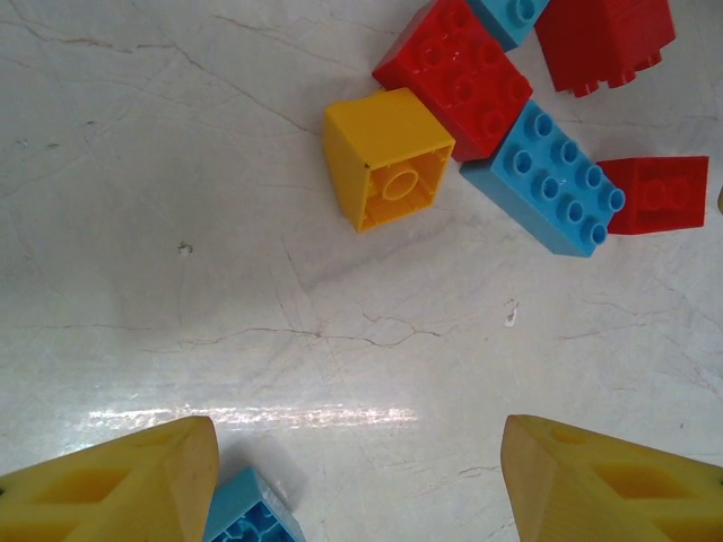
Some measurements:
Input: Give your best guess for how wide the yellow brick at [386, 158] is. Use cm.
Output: 4.2 cm
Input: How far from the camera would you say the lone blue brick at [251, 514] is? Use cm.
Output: Somewhere near 14.7 cm.
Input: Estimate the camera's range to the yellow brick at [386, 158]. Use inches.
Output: Estimated at 5.1 in.
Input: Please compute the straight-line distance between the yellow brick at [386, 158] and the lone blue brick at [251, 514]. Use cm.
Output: Around 12.4 cm, point to point.
